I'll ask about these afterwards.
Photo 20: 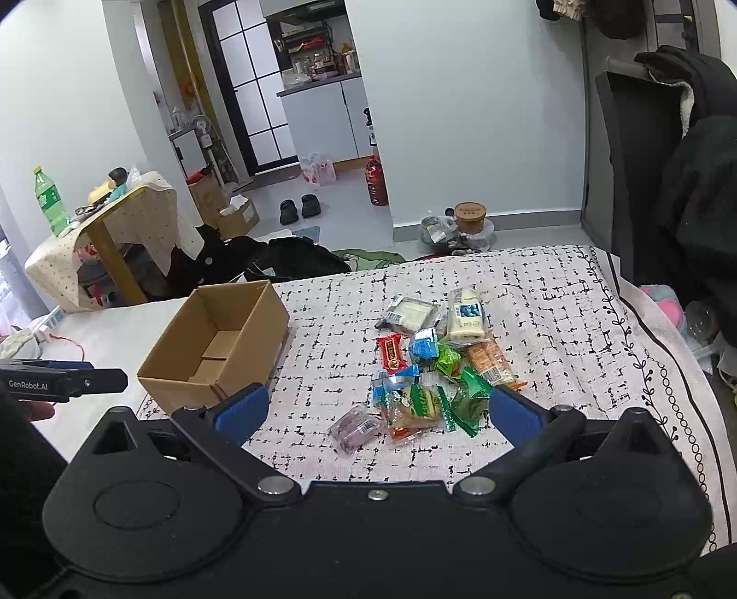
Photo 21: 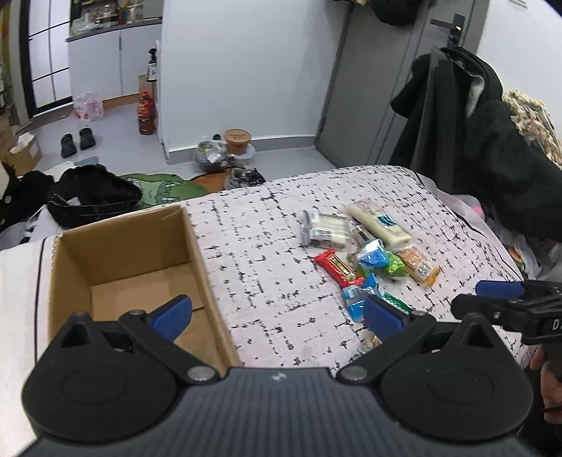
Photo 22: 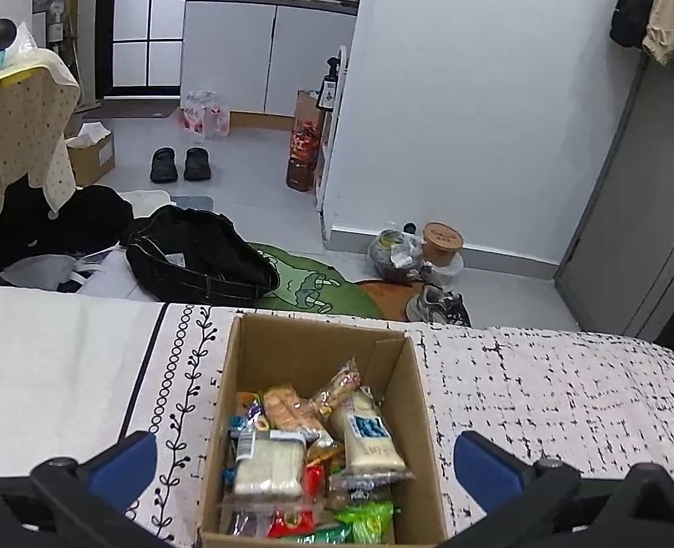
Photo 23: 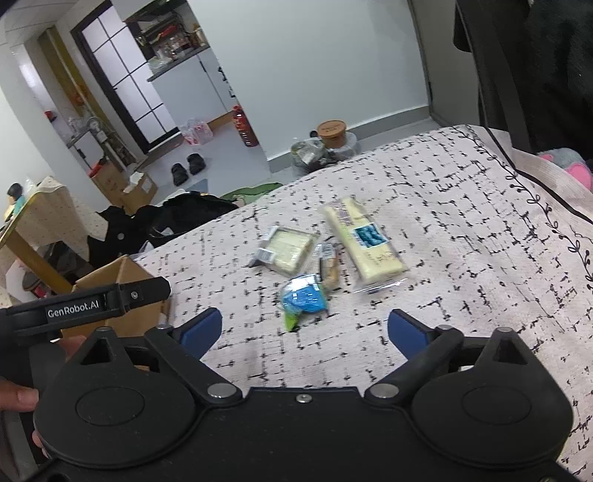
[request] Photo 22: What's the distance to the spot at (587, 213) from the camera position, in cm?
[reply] Approximately 152.2 cm.
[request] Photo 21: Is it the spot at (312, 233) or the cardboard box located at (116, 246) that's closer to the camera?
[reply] The cardboard box located at (116, 246) is nearer the lens.
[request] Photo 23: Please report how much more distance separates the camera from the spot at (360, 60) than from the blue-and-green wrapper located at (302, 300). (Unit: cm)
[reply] Depth difference is 81.4 cm.
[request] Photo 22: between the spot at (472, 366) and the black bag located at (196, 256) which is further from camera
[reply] The black bag located at (196, 256) is the farther one.
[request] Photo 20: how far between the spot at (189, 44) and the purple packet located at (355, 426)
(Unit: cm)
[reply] I'd say 363.0 cm.
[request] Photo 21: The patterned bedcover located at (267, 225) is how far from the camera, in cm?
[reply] Roughly 40.7 cm from the viewpoint.
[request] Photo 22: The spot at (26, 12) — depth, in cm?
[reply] Looks like 111.1 cm.
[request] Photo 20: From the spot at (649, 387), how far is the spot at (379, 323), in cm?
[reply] The distance is about 37.4 cm.
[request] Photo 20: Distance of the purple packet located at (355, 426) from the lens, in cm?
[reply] It's roughly 36.4 cm from the lens.
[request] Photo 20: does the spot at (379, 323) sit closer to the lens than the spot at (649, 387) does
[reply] No.
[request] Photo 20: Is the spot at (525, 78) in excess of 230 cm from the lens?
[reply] No.
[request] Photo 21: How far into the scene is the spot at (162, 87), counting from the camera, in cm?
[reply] Somewhere near 103.1 cm.
